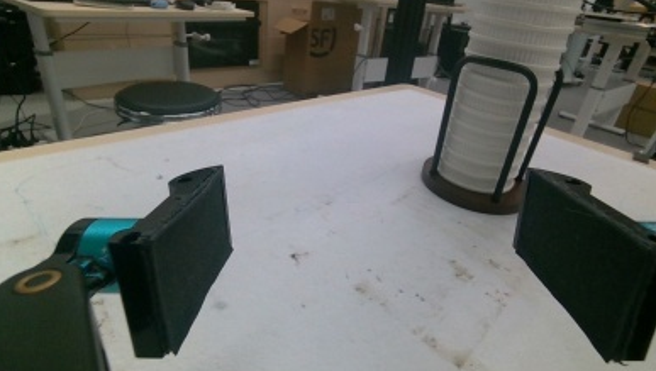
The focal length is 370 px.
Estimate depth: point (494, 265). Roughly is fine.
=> 26 centimeters
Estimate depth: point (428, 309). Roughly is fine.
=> 22 centimeters
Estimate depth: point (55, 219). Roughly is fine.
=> 26 centimeters
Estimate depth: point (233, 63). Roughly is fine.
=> 271 centimeters
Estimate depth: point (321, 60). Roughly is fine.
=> 261 centimeters
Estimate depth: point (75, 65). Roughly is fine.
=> 155 centimeters
